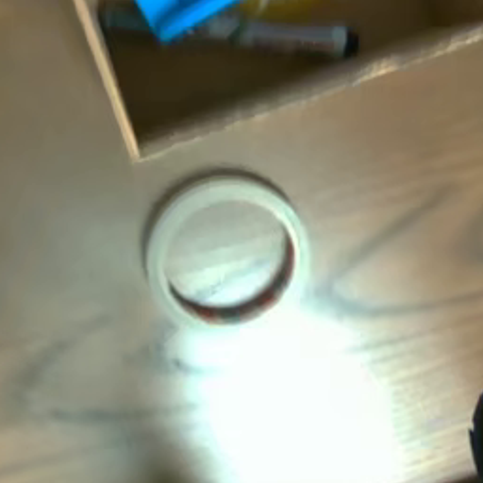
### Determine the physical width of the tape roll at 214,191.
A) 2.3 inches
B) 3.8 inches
B) 3.8 inches

